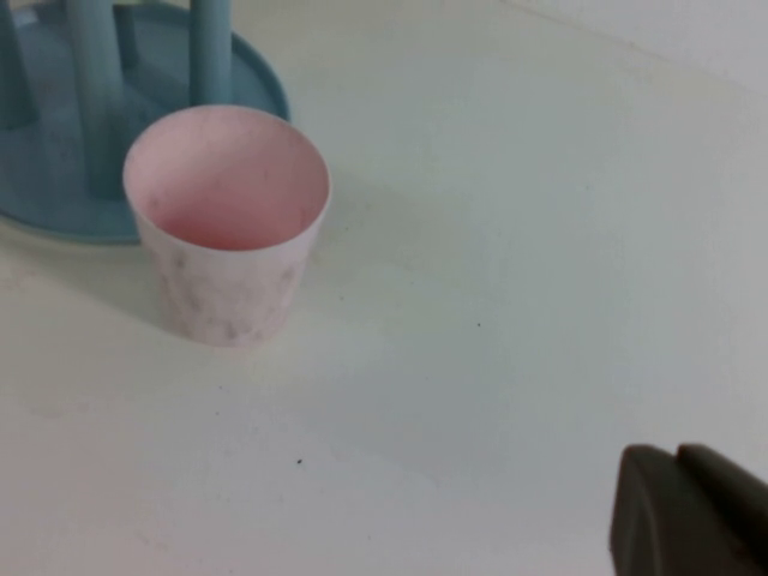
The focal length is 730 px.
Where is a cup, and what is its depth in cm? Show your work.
Location: (228, 186)
Opposite edges: (203, 106), (274, 331)
Size in pixels = sqrt((274 - 203)**2 + (331 - 106)**2) = 236 px
Real size ~ 10.3 cm
Depth = focal length * real size / size in pixels = 730 * 10.3 / 236 = 31.9 cm
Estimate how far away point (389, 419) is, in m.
0.33
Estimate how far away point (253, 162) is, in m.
0.32
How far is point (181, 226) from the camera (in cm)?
32.7
